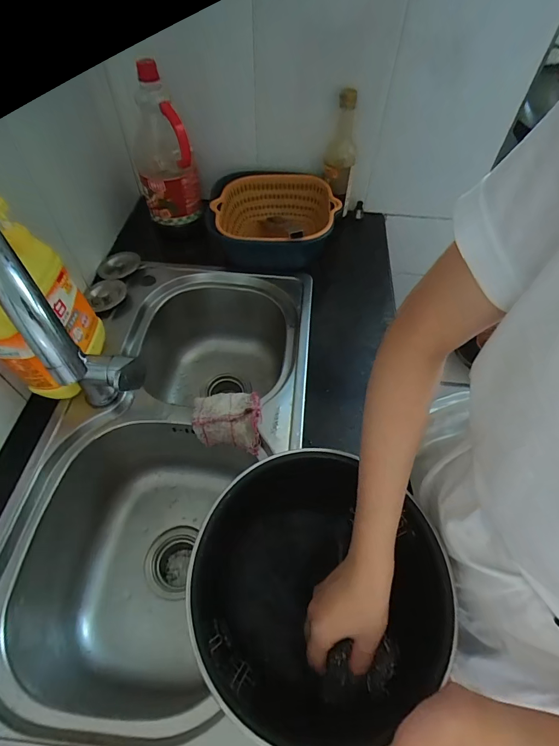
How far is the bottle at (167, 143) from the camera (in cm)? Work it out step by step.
Endpoints: (138, 59), (183, 227)
Actual span ≈ 30.9 cm
Span in pixels = sqrt((183 - 138)^2 + (227 - 59)^2) = 174 px
Focal length ≈ 380 px
Depth = focal length * actual span / span in pixels = 380 * 30.9 / 174 = 67.5 cm
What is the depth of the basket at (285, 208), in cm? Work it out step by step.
Endpoints: (209, 207), (342, 207)
Actual span ≈ 26.6 cm
Span in pixels = 342 - 209 = 133 px
Depth = focal length * actual span / span in pixels = 380 * 26.6 / 133 = 76.0 cm
